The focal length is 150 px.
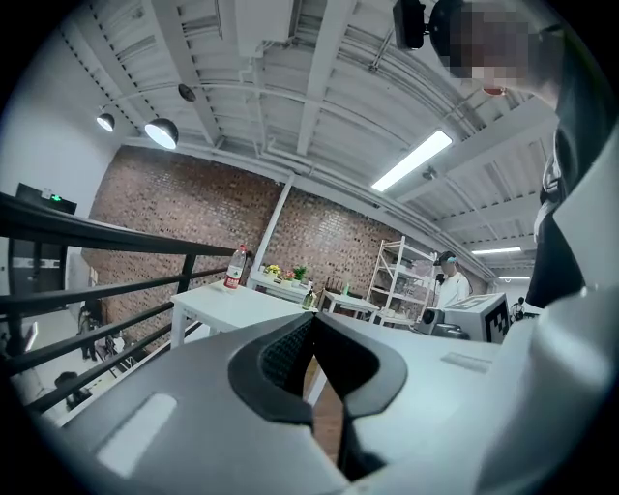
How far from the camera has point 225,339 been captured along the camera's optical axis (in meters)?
0.064

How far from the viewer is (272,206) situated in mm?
2591

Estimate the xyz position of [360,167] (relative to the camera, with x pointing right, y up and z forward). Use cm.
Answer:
(88.6, 136.4, 236.0)

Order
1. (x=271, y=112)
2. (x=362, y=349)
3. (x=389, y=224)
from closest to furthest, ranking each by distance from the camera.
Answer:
(x=362, y=349)
(x=271, y=112)
(x=389, y=224)

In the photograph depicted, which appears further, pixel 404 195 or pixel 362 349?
pixel 404 195

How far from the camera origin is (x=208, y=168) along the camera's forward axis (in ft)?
7.943

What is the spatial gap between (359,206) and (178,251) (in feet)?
9.777

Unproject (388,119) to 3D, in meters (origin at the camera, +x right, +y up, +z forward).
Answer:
(0.917, 1.475, 1.288)

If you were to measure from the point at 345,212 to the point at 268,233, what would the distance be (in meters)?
1.563

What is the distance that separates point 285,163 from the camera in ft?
7.624

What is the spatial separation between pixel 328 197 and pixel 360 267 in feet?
4.985

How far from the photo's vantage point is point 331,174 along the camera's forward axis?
2.347 m

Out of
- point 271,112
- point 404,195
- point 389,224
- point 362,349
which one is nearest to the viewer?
point 362,349

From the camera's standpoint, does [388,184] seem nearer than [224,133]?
Yes

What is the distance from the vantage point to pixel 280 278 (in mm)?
1778

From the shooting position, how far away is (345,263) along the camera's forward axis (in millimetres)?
2754

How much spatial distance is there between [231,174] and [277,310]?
2773 mm

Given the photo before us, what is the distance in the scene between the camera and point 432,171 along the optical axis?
1.307 metres

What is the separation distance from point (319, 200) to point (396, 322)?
2.586 metres

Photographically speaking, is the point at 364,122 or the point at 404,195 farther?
the point at 404,195

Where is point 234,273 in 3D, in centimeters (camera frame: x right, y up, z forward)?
(-44.7, -17.0, 79.8)

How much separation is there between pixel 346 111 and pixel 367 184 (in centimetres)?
141.9

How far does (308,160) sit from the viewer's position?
2.182m
